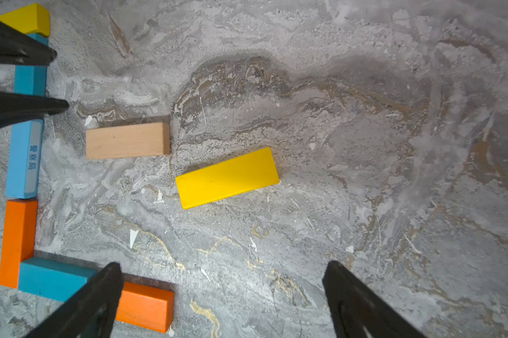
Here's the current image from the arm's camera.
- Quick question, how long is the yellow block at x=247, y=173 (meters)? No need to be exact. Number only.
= 0.09
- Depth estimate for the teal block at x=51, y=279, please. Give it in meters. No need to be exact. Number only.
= 0.23
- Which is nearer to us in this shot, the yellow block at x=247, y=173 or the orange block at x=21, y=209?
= yellow block
